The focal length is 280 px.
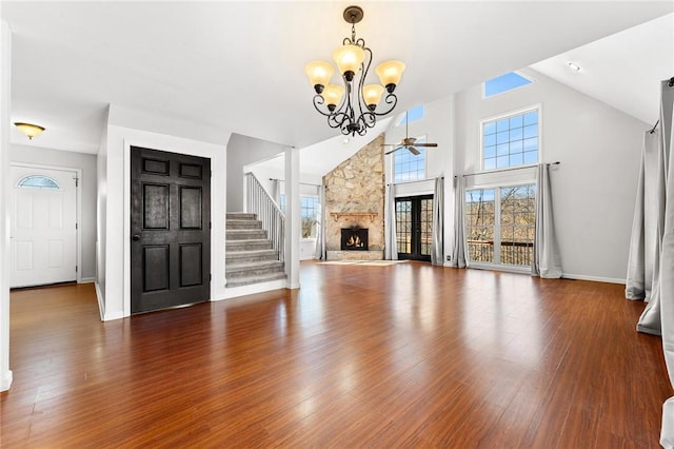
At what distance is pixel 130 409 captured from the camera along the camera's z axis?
1782mm

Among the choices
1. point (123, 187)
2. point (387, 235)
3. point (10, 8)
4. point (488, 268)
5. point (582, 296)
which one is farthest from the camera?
point (387, 235)

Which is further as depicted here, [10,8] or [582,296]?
[582,296]

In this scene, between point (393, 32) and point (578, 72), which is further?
point (578, 72)

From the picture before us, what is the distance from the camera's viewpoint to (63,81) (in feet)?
9.28

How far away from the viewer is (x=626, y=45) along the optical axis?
3.17 m

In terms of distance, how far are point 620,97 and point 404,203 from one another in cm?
560

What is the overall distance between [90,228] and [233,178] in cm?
310

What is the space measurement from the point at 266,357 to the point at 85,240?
5.74m

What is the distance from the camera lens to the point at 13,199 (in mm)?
5098

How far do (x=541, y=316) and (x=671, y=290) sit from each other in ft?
6.22

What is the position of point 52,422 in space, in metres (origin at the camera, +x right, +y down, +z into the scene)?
(-1.67, 1.16, 1.66)

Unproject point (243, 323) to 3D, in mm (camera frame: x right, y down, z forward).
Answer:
(-1116, 1179, 3389)

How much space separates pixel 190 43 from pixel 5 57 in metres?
1.22

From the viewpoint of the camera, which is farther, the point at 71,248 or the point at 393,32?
the point at 71,248

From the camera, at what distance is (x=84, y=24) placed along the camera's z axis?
1982 mm

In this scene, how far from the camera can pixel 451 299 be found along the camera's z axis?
14.4 feet

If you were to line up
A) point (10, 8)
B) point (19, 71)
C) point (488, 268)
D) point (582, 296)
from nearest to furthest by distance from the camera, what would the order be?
1. point (10, 8)
2. point (19, 71)
3. point (582, 296)
4. point (488, 268)

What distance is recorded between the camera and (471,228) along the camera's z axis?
7898mm

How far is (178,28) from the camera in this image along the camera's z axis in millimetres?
2020

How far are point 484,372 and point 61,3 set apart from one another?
3898mm

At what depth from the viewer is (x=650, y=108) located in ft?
14.2

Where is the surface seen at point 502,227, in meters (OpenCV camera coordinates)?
(4.26, 0.07, 7.28)
